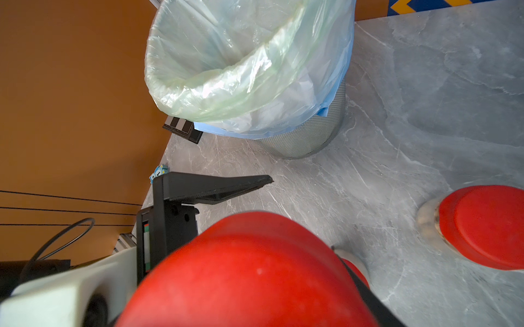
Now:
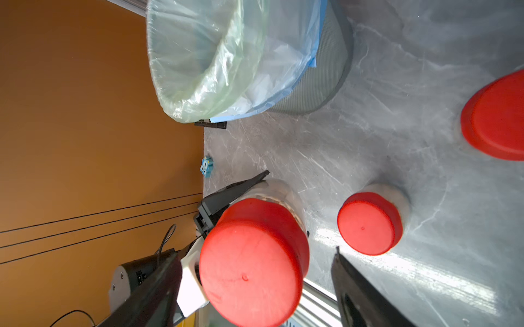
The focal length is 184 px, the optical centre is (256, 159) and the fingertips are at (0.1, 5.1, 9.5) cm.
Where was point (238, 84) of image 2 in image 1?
[256, 97]
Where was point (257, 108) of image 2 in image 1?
[254, 133]
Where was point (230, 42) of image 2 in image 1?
[272, 49]
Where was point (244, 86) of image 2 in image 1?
[262, 102]
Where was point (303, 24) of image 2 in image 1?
[327, 74]
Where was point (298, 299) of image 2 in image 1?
out of view
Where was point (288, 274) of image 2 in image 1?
out of view
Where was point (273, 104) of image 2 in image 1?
[271, 135]
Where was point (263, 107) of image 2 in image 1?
[261, 134]
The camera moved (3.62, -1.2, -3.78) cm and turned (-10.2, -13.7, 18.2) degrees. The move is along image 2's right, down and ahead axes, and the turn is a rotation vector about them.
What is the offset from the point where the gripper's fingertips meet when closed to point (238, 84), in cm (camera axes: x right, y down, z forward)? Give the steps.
Same point in image 1: (256, 97)
Lens distortion: small
With the camera's turn undone = (256, 97) rotated by (10.2, 13.7, -18.2) degrees = (275, 53)
Disparity in x = 275 - 238 = 37 px
Pixels from centre = 275 - 256 = 19 px
Depth = (focal length · move right - pixels from centre · move ahead) / disparity = (184 · 3.62 - 19 · (-3.78)) / 37 = (666.08 - (-71.82)) / 37 = 737.9 / 37 = 19.9 cm
Right of the camera ≈ -2.0 cm
Down from the camera ≈ -7.6 cm
Offset = (right, down, depth) - fingertips = (-2.0, -7.6, 19.9) - (0.1, 5.1, 9.5) = (-2.1, -12.7, 10.4) cm
Between the fingers? no
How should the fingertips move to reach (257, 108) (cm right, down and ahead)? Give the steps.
Same point in image 1: (254, 133)
Lens distortion: small
With the camera's turn undone = (254, 133) rotated by (10.2, 13.7, -18.2) degrees = (285, 93)
Disparity in x = 285 - 257 = 28 px
Pixels from centre = 285 - 256 = 29 px
Depth = (focal length · move right - pixels from centre · move ahead) / disparity = (184 · 3.62 - 29 · (-3.78)) / 28 = (666.08 - (-109.62)) / 28 = 775.7 / 28 = 27.7 cm
Right of the camera ≈ 0.2 cm
Down from the camera ≈ -7.2 cm
Offset = (right, down, depth) - fingertips = (0.2, -7.2, 27.7) - (0.1, 5.1, 9.5) = (0.1, -12.3, 18.2) cm
Between the fingers? no
